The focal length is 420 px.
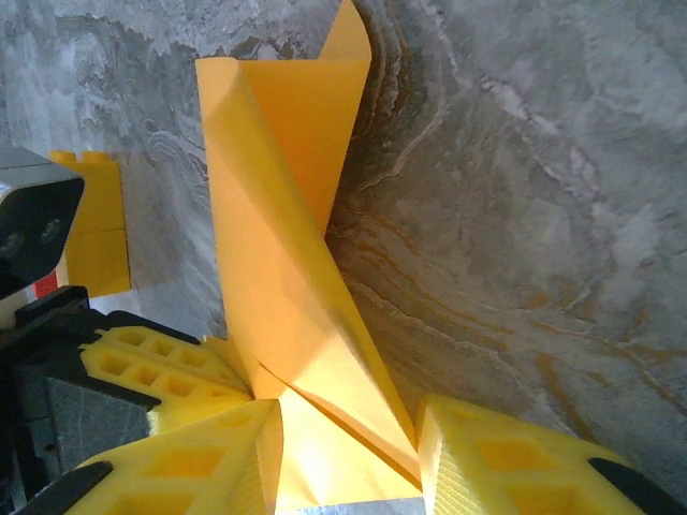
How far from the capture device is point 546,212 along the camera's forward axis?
2.93 inches

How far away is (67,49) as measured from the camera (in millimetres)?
269

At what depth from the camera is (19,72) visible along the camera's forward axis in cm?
39.1

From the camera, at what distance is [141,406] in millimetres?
131

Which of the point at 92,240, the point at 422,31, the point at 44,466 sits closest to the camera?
the point at 422,31

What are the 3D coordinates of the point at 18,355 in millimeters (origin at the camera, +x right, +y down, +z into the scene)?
(-110, 33, 140)

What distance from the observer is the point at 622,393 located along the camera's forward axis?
0.231 ft

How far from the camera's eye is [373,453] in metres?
0.11

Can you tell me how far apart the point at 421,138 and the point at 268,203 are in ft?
0.12

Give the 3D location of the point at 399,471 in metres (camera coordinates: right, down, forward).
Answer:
(0.014, 0.055, 0.107)

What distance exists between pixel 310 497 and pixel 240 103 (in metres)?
0.13

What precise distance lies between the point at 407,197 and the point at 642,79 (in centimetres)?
4.7

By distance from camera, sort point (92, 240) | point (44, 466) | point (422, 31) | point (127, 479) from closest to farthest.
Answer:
point (127, 479)
point (422, 31)
point (44, 466)
point (92, 240)

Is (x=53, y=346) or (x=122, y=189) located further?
(x=122, y=189)

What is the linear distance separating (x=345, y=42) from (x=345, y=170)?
30 millimetres

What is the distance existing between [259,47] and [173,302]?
0.13 m

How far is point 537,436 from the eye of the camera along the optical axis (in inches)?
2.74

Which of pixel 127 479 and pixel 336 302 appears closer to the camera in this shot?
pixel 127 479

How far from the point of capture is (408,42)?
89 millimetres

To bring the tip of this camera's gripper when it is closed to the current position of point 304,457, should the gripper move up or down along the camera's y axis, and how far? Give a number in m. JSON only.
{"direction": "down", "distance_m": 0.030}

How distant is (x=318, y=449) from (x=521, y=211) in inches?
3.77

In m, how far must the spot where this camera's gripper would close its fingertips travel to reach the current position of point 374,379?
0.01

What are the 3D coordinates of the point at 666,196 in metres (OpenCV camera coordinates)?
(0.048, -0.009, 0.062)

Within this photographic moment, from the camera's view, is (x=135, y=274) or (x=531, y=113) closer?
(x=531, y=113)

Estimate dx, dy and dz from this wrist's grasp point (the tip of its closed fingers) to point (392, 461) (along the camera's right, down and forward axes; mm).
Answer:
(11, 18, 15)

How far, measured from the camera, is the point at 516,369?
0.08m

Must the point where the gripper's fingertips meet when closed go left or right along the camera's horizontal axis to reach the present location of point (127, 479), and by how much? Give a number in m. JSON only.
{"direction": "left", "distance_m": 0.033}
